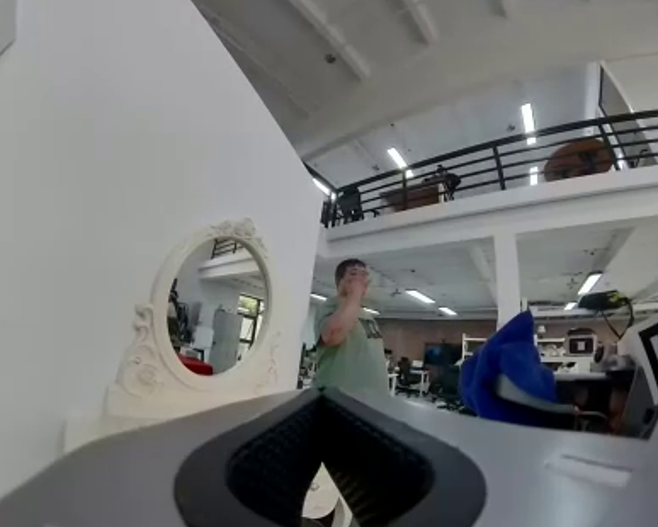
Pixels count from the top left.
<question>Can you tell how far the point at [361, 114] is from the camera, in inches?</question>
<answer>176.4in.</answer>
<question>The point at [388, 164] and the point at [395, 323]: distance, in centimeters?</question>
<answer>393.3cm.</answer>
